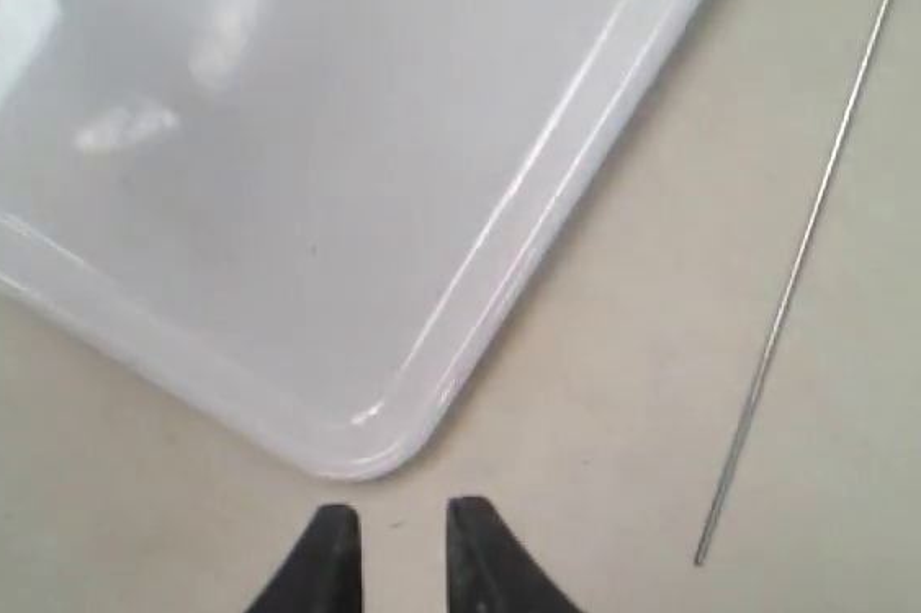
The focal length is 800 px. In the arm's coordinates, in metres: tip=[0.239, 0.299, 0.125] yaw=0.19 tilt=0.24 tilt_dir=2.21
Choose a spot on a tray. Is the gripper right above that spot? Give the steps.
Tray: at (290, 198)
Going straight down, the gripper lands at: (436, 401)
Gap right in the image ≈ -0.046 m
Gap up in the image ≈ 0.059 m
Image right, in the arm's axes = (cos(yaw), sin(yaw)) = (cos(0.19), sin(0.19)) = (0.982, 0.189)
Image up, in the arm's axes = (-sin(yaw), cos(yaw)) = (-0.189, 0.982)
Move = gap right × image right + gap up × image up = -0.046 × (0.982, 0.189) + 0.059 × (-0.189, 0.982) = (-0.056, 0.049) m
Target = tip + move = (0.239, 0.299) + (-0.056, 0.049) = (0.183, 0.348) m
Distance to move = √((-0.056)² + 0.049²) = 0.074 m
Lined up (within 0.02 m)? 0.074 ≥ 0.02, so no
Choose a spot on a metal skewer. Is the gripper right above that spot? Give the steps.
Metal skewer: at (861, 84)
Going straight down, the gripper lands at: (436, 401)
Gap right in the image ≈ 0.116 m
Gap up in the image ≈ 0.094 m
Image right, in the arm's axes = (cos(yaw), sin(yaw)) = (cos(0.19), sin(0.19)) = (0.982, 0.189)
Image up, in the arm's axes = (-sin(yaw), cos(yaw)) = (-0.189, 0.982)
Move = gap right × image right + gap up × image up = 0.116 × (0.982, 0.189) + 0.094 × (-0.189, 0.982) = (0.096, 0.114) m
Target = tip + move = (0.239, 0.299) + (0.096, 0.114) = (0.335, 0.413) m
Distance to move = √(0.096² + 0.114²) = 0.149 m
Lined up (within 0.02 m)? 0.149 ≥ 0.02, so no
